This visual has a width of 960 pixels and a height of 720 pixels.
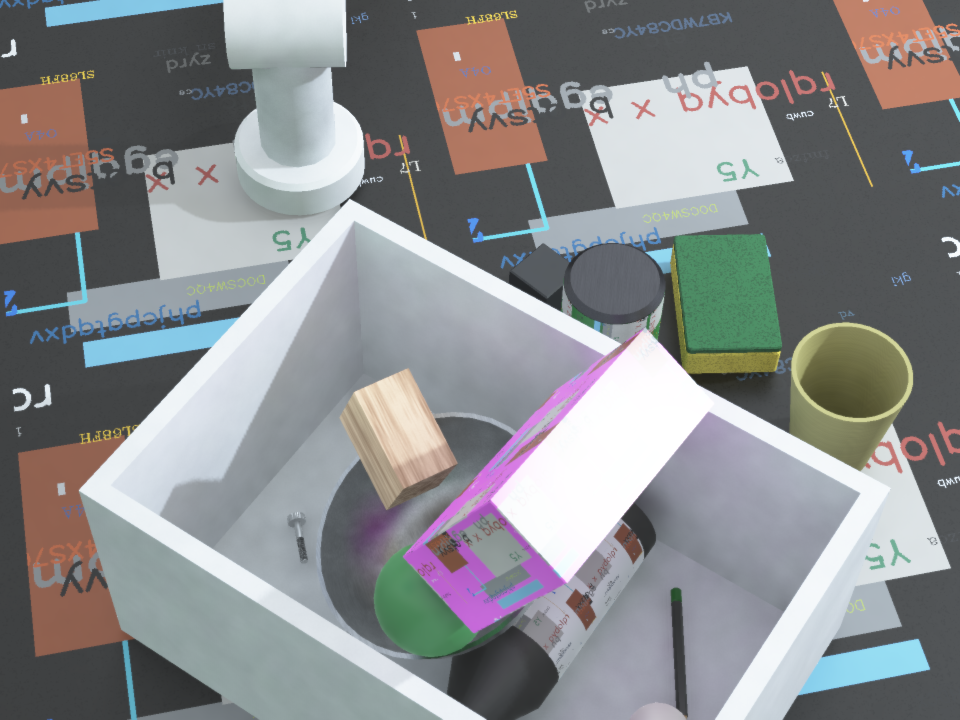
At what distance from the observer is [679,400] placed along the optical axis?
3.469 feet

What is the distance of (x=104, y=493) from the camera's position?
1.065 m

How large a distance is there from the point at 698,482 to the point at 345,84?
1.619 ft

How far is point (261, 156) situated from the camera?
4.566 feet

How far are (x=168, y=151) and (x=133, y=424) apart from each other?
24.9cm

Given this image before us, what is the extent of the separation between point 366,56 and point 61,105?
0.241m

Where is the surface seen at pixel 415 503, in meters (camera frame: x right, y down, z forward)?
(-0.041, 0.090, 1.191)

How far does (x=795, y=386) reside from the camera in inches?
47.82

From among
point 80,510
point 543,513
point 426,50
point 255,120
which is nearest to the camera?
point 543,513

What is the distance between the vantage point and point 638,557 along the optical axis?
3.907 ft

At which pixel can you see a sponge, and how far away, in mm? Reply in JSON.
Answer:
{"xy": [725, 304], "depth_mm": 1324}

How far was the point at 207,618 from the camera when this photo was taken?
1.093m

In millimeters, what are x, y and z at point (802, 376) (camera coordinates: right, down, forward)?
(215, 11, 1258)

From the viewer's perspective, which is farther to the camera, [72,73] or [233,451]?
[72,73]

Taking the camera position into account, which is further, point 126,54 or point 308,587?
point 126,54

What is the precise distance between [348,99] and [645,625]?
19.79 inches

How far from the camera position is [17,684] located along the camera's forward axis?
1.182 m

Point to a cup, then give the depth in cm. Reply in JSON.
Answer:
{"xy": [847, 387], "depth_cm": 128.2}

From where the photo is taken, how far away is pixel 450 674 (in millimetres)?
1144
